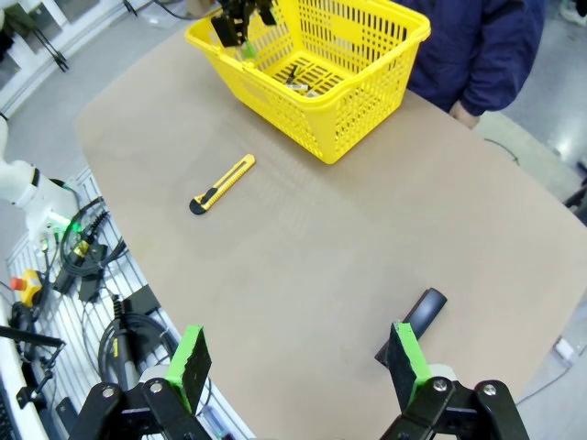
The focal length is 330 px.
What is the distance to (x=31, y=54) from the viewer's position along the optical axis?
99.58 inches

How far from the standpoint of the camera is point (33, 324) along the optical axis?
67.7 centimetres

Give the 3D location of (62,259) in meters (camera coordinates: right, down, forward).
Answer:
(-0.607, 0.082, 0.727)

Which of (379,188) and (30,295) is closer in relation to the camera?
(379,188)

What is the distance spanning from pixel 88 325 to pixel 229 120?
589 millimetres

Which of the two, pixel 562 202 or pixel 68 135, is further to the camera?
pixel 68 135

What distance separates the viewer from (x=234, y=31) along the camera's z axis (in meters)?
0.43

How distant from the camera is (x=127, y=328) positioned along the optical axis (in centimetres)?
63.7

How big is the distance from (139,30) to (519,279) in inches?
143.48

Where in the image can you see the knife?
(222, 183)

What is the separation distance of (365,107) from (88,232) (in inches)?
29.31

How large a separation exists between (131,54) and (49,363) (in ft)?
9.44

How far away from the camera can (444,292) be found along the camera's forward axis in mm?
433

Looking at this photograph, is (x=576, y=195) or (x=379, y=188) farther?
(x=576, y=195)

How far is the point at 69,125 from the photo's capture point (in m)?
2.31

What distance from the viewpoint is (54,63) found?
2.85 m

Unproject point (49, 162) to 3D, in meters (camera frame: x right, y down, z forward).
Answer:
(-1.986, -0.535, 2.169)

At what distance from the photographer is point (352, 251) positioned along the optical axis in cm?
48.5
